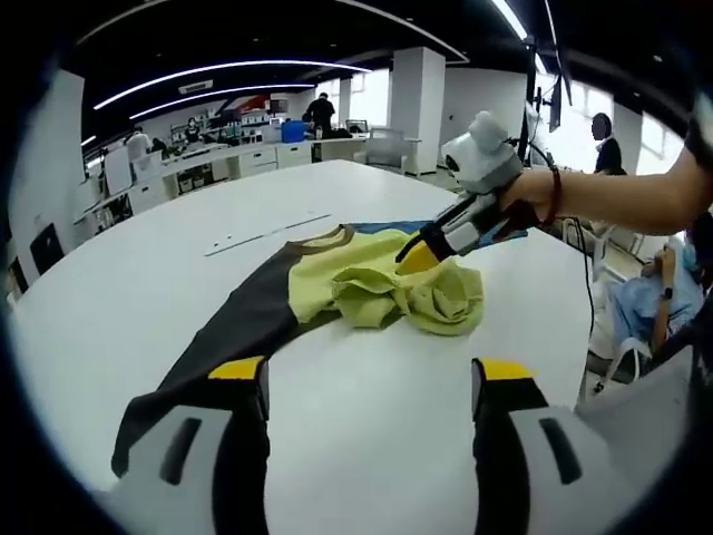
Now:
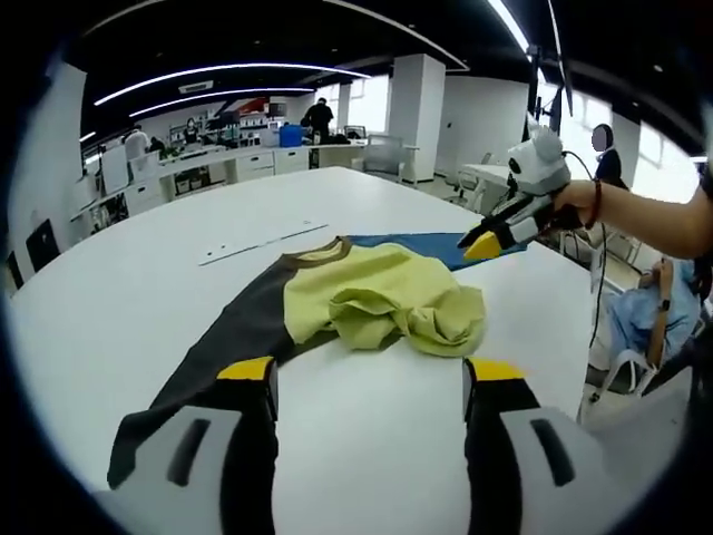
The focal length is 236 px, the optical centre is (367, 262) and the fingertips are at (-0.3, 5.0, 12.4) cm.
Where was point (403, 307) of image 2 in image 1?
[403, 285]
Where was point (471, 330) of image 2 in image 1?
[471, 309]
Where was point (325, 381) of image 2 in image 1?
[329, 360]
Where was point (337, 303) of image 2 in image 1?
[339, 282]
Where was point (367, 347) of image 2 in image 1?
[368, 325]
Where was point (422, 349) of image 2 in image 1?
[422, 327]
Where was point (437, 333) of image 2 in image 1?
[436, 311]
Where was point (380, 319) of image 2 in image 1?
[381, 297]
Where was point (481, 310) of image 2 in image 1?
[480, 290]
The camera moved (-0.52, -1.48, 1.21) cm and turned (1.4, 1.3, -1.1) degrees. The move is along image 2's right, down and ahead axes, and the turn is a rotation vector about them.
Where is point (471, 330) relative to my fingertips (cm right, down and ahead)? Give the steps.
Match in image 1: (471, 309)
Lens distortion: too large to triangulate
Estimated depth: about 25.5 cm
Right of the camera: about 12.6 cm
Down from the camera: about 8.1 cm
Offset = (right, down, depth) - fingertips = (12.6, 8.1, 25.5) - (-0.3, 5.0, 12.4) = (12.9, 3.1, 13.1) cm
Between the fingers? no
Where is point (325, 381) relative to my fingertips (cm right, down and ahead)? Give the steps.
Match in image 1: (329, 360)
Lens distortion: too large to triangulate
Estimated depth: about 21.4 cm
Right of the camera: about -4.2 cm
Down from the camera: about 12.0 cm
Offset = (right, down, depth) - fingertips = (-4.2, 12.0, 21.4) - (-0.3, 5.0, 12.4) = (-3.9, 7.0, 9.0) cm
Between the fingers? no
